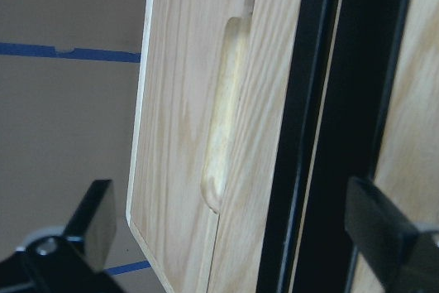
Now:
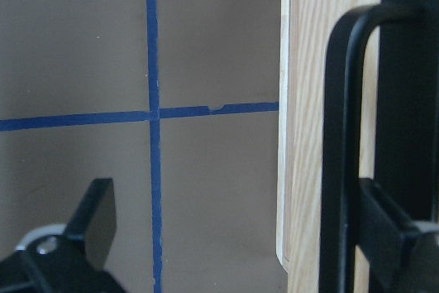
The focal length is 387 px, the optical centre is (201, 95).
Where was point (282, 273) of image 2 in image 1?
[130, 238]
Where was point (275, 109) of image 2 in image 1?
[136, 61]
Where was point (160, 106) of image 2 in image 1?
out of view
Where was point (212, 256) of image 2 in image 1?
[50, 217]
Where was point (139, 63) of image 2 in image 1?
out of view
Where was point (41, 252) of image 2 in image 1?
on the gripper
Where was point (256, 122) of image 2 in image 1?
[113, 72]
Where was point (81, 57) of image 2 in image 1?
out of view
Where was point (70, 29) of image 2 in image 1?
out of view
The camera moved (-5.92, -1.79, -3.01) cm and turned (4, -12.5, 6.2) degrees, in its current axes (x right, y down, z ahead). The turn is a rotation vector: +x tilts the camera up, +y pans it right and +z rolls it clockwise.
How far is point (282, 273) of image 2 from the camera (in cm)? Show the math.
In image 1: (130, 238)
Lens distortion: small
Without the rotation = (130, 238) rotated by (-4, 12.5, -6.2) degrees = (232, 270)
Disparity in x = 232 − 282 = -50 px
Pixels from centre = 232 − 201 = 31 px
Depth = (focal length × move right − pixels from centre × move ahead) / disparity = (387 × (-5.92) − 31 × (-3.01)) / (-50) = (-2291.04 − (-93.31)) / (-50) = -2197.73 / (-50) = 44.0 cm
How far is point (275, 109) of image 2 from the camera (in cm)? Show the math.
In image 1: (136, 61)
Lens distortion: small
Without the rotation = (136, 61) rotated by (-4, 12.5, -6.2) degrees = (219, 91)
Disparity in x = 219 − 275 = -56 px
Pixels from centre = 219 − 201 = 18 px
Depth = (focal length × move right − pixels from centre × move ahead) / disparity = (387 × (-5.92) − 18 × (-3.01)) / (-56) = (-2291.04 − (-54.18)) / (-56) = -2236.86 / (-56) = 39.9 cm
